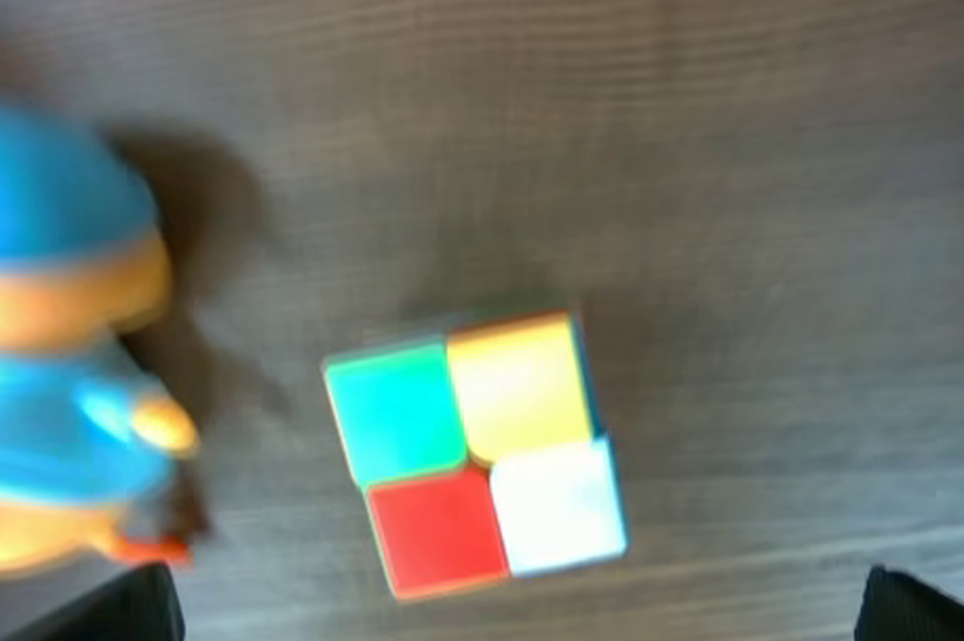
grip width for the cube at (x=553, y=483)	0.9 in
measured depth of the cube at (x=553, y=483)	5.3 in
